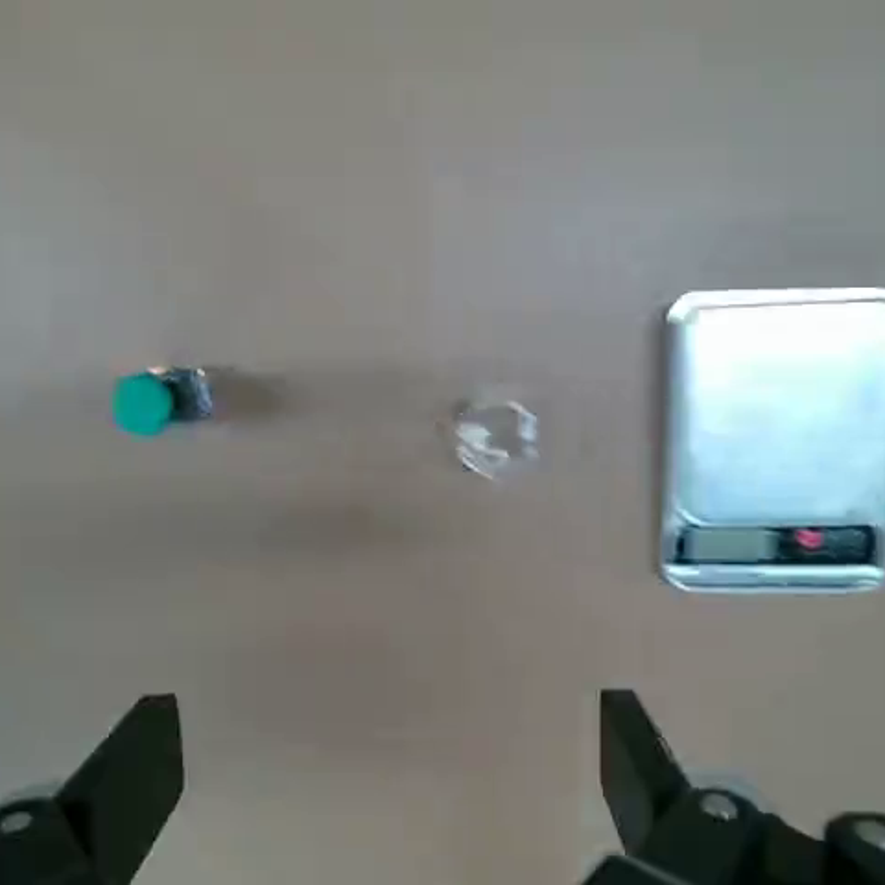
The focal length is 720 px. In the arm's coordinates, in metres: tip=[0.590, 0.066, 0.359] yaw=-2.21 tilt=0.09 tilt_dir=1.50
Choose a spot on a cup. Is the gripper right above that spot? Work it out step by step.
Cup: pixel (493, 437)
Going straight down, the gripper lands at: (465, 439)
Gap right in the picture ≈ 0.020 m
Gap up in the picture ≈ 0.001 m
Picture right, in the arm's axes = (cos(yaw), sin(yaw)) = (cos(-2.21), sin(-2.21)) = (-0.597, -0.803)
Picture up, in the arm's axes = (-sin(yaw), cos(yaw)) = (0.803, -0.597)
Move = gap right × picture right + gap up × picture up = 0.020 × (-0.597, -0.803) + 0.001 × (0.803, -0.597) = (-0.011, -0.017) m
New position = tip + move = (0.590, 0.066) + (-0.011, -0.017) = (0.579, 0.049) m
Distance to move = √((-0.011)² + (-0.017)²) = 0.02025 m
Lined up (within 0.02 m)? 0.02025 ≥ 0.02, so no
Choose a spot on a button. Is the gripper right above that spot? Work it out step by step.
Button: pixel (152, 404)
Going straight down, the gripper lands at: (465, 439)
Gap right in the picture ≈ -0.188 m
Gap up in the picture ≈ 0.033 m
Picture right, in the arm's axes = (cos(yaw), sin(yaw)) = (cos(-2.21), sin(-2.21)) = (-0.597, -0.803)
Picture up, in the arm's axes = (-sin(yaw), cos(yaw)) = (0.803, -0.597)
Move = gap right × picture right + gap up × picture up = -0.188 × (-0.597, -0.803) + 0.033 × (0.803, -0.597) = (0.139, 0.131) m
New position = tip + move = (0.590, 0.066) + (0.139, 0.131) = (0.729, 0.197) m
Distance to move = √(0.139² + 0.131²) = 0.191 m
Lined up (within 0.02 m)? 0.191 ≥ 0.02, so no
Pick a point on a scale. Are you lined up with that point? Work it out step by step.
Scale: pixel (788, 437)
Going straight down, the gripper lands at: (465, 439)
Gap right in the picture ≈ 0.210 m
Gap up in the picture ≈ 0.007 m
Picture right, in the arm's axes = (cos(yaw), sin(yaw)) = (cos(-2.21), sin(-2.21)) = (-0.597, -0.803)
Picture up, in the arm's axes = (-sin(yaw), cos(yaw)) = (0.803, -0.597)
Move = gap right × picture right + gap up × picture up = 0.210 × (-0.597, -0.803) + 0.007 × (0.803, -0.597) = (-0.120, -0.173) m
New position = tip + move = (0.590, 0.066) + (-0.120, -0.173) = (0.470, -0.107) m
Distance to move = √((-0.120)² + (-0.173)²) = 0.211 m
Lined up (within 0.02 m)? 0.211 ≥ 0.02, so no
